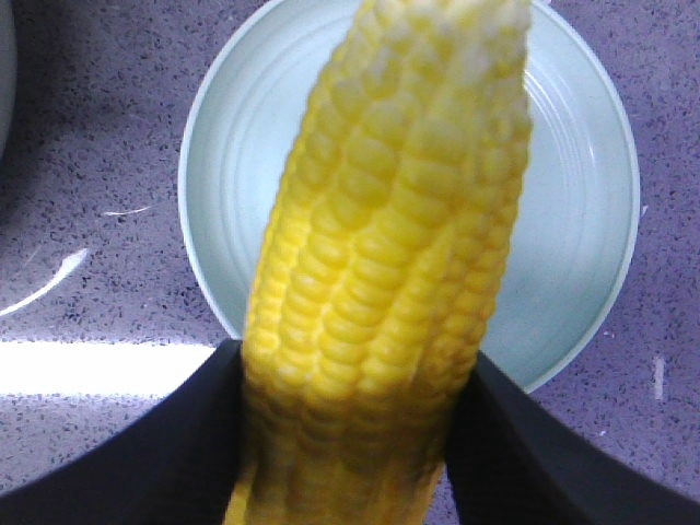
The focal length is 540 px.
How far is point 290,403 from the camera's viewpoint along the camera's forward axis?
0.097 metres

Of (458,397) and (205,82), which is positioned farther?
(205,82)

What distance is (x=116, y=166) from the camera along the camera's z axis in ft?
0.805

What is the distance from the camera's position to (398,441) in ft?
0.326

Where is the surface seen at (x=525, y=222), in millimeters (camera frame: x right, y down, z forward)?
(82, -11, 257)

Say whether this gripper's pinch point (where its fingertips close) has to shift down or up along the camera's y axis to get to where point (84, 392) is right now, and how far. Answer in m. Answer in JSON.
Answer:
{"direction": "down", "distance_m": 0.033}

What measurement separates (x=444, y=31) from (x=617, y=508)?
6.5 centimetres

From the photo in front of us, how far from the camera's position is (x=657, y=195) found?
0.275 metres

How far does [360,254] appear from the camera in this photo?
87 mm

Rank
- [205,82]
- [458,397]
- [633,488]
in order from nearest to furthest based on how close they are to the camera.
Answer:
[633,488]
[458,397]
[205,82]

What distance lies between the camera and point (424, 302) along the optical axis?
0.294 ft

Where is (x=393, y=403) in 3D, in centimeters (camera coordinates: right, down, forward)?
(0.7, 2.7, 9.6)

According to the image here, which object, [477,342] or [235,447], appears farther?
[477,342]

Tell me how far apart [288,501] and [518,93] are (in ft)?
0.266

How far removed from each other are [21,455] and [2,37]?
173 mm

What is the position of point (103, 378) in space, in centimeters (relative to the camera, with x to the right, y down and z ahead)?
(-10.9, 5.8, 24.1)

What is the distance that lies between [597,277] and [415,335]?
0.179 metres

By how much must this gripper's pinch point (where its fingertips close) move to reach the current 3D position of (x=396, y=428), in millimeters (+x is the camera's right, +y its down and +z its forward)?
(8, 3, -22)

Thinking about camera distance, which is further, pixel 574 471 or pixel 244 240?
pixel 244 240

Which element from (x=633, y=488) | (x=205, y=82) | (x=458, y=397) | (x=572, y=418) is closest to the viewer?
(x=633, y=488)

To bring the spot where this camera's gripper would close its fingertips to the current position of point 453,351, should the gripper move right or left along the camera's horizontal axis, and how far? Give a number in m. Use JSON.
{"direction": "right", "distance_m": 0.018}

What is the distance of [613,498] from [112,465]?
0.062 metres

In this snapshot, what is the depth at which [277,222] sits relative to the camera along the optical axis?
9.7 centimetres

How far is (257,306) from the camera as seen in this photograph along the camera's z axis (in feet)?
0.337

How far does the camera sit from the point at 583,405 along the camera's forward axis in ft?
0.872

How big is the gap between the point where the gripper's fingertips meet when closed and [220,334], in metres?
0.140

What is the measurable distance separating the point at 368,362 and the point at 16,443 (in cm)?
21.5
